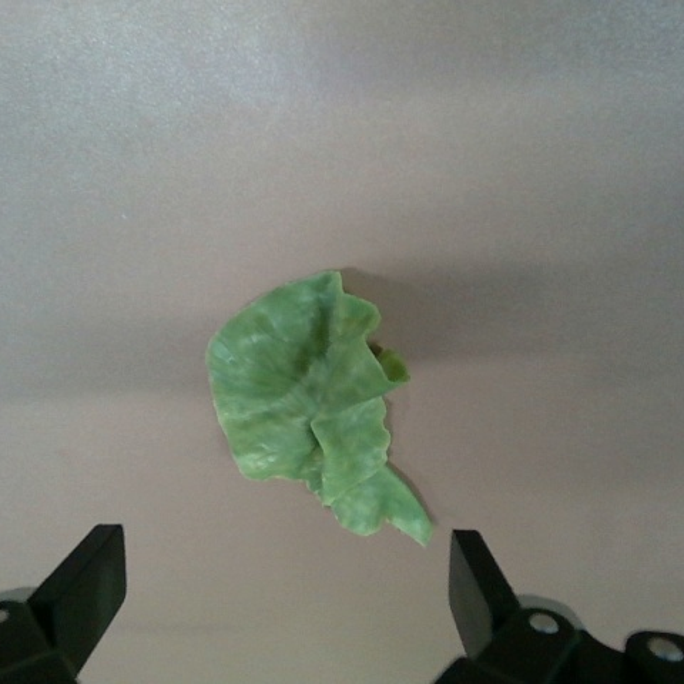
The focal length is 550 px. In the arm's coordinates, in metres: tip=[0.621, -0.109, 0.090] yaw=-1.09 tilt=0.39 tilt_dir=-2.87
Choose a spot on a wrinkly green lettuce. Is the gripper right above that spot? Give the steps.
Wrinkly green lettuce: at (298, 378)
Going straight down, the gripper lands at: (316, 394)
Error right in the image ≈ -0.008 m
Error up in the image ≈ 0.008 m
Image right, in the arm's axes = (cos(yaw), sin(yaw)) = (cos(-1.09), sin(-1.09)) = (0.462, -0.887)
Image up, in the arm's axes = (-sin(yaw), cos(yaw)) = (0.887, 0.462)
Move = error right × image right + error up × image up = -0.008 × (0.462, -0.887) + 0.008 × (0.887, 0.462) = (0.003, 0.011) m
Goal = tip + move = (0.621, -0.109) + (0.003, 0.011) = (0.624, -0.098) m
Distance to move = √(0.003² + 0.011²) = 0.011 m
Lined up (within 0.02 m)? 0.011 < 0.02, so yes
